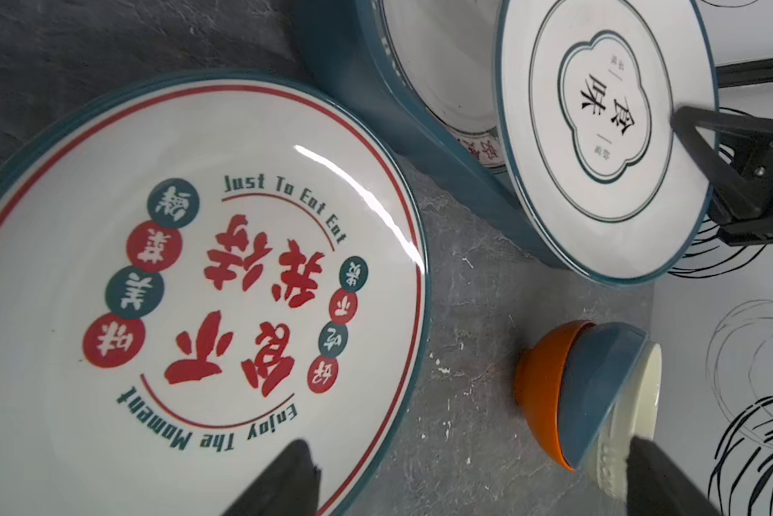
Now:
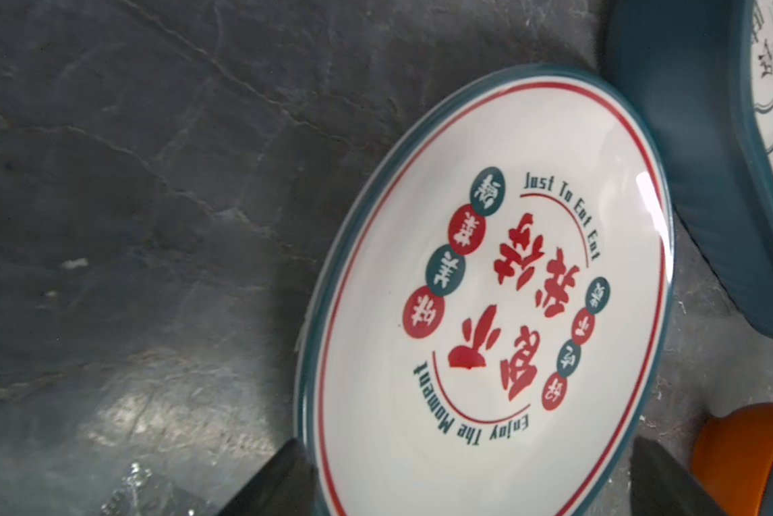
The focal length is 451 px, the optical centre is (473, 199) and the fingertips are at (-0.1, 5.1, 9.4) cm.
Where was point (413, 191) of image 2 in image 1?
[46, 223]
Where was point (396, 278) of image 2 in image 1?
[60, 314]
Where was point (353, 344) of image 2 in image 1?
out of view
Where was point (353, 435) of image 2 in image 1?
[22, 486]
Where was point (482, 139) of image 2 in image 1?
[142, 154]
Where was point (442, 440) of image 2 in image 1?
[179, 457]
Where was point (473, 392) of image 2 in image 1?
[212, 400]
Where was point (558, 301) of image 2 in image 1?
[304, 290]
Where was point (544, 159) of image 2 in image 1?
[243, 160]
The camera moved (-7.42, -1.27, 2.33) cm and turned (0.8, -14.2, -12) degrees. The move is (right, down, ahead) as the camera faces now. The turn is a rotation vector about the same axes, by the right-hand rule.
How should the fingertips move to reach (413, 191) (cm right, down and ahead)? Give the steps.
Match in image 1: (46, 223)
Lens distortion: small
With the camera's turn undone = (46, 223) rotated by (-0.8, 14.2, 12) degrees = (223, 161)
Shift in x = 223 − 413 = -190 px
Pixels from centre = 223 − 473 = -250 px
Depth = (focal length × move right − pixels from centre × move ahead) / shift = (451 × (-7.42) − (-250) × 2.33) / (-190) = (-3346.42 − (-582.5)) / (-190) = -2763.92 / (-190) = 14.5 cm
Right of the camera = (x − centre x) × depth / focal length = (413 − 473) × 14.5 / 451 = -1.9 cm
Down from the camera = (y − centre y) × depth / focal length = (191 − 199) × 14.5 / 451 = -0.3 cm
From the fingertips = (right, down, depth) − fingertips = (-1.9, -0.3, 14.5) − (-0.1, 5.1, 9.4) = (-1.8, -5.4, 5.1) cm
If I closed now, would that point be between the fingertips? no
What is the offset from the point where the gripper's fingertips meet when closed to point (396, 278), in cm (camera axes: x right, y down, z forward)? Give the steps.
Match in image 1: (60, 314)
Lens distortion: small
With the camera's turn undone = (60, 314) rotated by (-0.8, 14.2, 12) degrees = (217, 237)
Shift in x = 217 − 396 = -179 px
Pixels from centre = 217 − 473 = -256 px
Depth = (focal length × move right − pixels from centre × move ahead) / shift = (451 × (-7.42) − (-256) × 2.33) / (-179) = (-3346.42 − (-596.48)) / (-179) = -2749.94 / (-179) = 15.4 cm
Right of the camera ≈ -2.6 cm
Down from the camera ≈ 2.5 cm
From the fingertips = (right, down, depth) − fingertips = (-2.6, 2.5, 15.4) − (-0.1, 5.1, 9.4) = (-2.5, -2.6, 6.0) cm
If I closed now, would that point be between the fingertips? no
